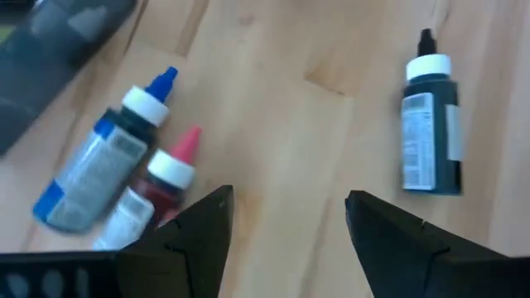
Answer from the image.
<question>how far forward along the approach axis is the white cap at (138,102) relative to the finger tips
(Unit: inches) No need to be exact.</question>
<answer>3 in</answer>
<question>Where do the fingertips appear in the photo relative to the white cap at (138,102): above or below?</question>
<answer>below</answer>
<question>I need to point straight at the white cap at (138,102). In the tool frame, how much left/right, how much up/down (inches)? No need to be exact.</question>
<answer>left by 4 in, up by 1 in</answer>
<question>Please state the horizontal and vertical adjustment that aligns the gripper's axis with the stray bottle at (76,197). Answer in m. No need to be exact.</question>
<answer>left by 0.12 m, down by 0.02 m</answer>
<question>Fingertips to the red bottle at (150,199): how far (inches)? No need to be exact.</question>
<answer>4 in</answer>
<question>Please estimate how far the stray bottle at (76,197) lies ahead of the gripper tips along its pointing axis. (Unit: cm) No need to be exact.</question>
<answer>4 cm</answer>
